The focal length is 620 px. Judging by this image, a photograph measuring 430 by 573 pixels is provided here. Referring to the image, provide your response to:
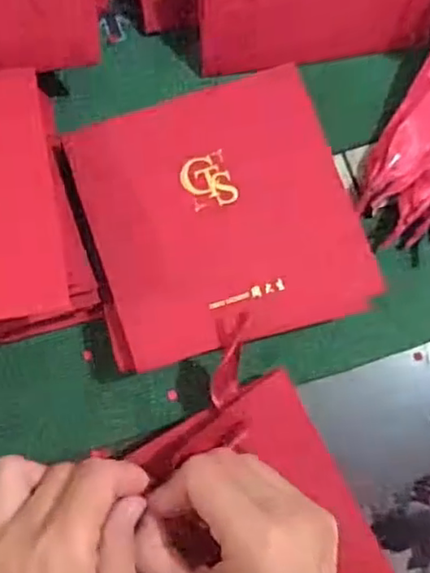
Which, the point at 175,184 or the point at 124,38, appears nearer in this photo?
the point at 175,184

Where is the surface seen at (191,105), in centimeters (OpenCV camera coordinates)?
(-1.6, -10.2, 36.1)

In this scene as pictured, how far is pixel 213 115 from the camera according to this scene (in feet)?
1.188

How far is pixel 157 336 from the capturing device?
1.084 ft

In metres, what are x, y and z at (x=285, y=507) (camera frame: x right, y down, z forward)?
(0.029, 0.097, 0.275)

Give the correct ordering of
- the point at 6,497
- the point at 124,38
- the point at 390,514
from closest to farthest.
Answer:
the point at 6,497 < the point at 124,38 < the point at 390,514

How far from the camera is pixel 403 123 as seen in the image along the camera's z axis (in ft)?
1.280

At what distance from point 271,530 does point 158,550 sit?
60mm

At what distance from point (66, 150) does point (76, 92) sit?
0.064m

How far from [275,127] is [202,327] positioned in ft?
0.395

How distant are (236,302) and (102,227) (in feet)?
0.271

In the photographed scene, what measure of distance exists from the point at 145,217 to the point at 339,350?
14.2 cm

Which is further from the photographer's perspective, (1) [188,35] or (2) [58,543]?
(1) [188,35]

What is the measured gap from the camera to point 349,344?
386 mm

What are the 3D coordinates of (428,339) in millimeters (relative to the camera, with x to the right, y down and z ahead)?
(120, 32, 383)

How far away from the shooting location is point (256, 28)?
15.58 inches

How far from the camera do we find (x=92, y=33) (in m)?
0.344

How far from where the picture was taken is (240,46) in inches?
15.66

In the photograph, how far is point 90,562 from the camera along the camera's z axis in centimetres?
24.1

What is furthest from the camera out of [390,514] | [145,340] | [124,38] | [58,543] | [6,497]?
[390,514]

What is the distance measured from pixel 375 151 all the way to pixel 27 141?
0.204m

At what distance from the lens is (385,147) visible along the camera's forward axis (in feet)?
1.277

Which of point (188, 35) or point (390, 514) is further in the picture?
point (390, 514)
